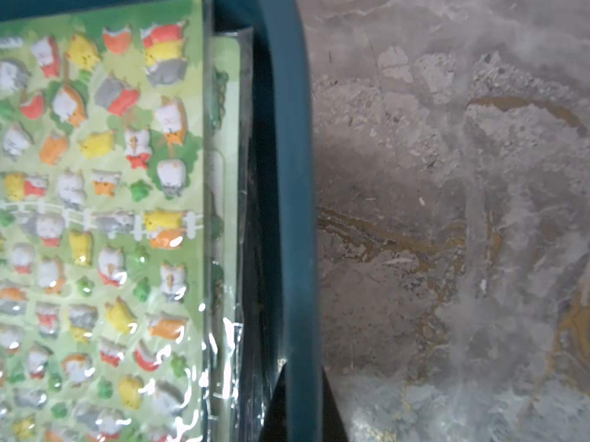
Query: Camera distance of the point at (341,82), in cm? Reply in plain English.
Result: The distance from the camera to the point at (341,82) is 12.4 centimetres.
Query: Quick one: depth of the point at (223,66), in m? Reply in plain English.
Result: Measured from the camera, the point at (223,66) is 0.077 metres away.
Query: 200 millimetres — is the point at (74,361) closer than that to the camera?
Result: yes
